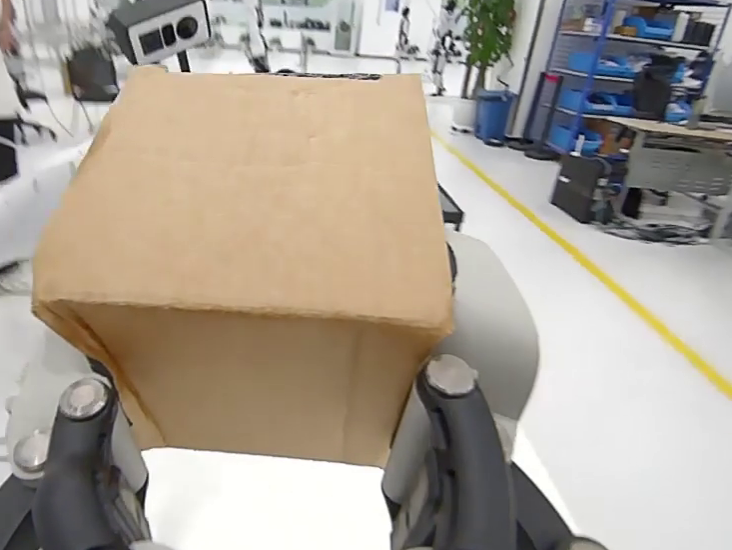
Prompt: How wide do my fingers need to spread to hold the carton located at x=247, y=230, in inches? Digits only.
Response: 3.0

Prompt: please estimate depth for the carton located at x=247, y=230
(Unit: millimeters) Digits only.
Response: 93

